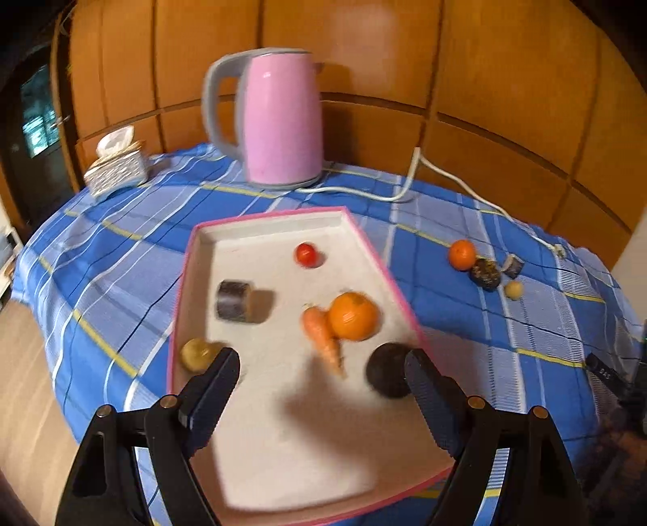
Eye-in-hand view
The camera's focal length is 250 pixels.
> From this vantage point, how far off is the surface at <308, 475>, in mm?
127 millimetres
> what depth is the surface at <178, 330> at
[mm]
172 millimetres
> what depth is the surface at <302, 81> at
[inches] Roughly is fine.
11 inches
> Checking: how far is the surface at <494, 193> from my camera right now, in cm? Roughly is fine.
44 centimetres
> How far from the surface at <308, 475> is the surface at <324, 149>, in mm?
562 millimetres
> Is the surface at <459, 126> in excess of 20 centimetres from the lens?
yes
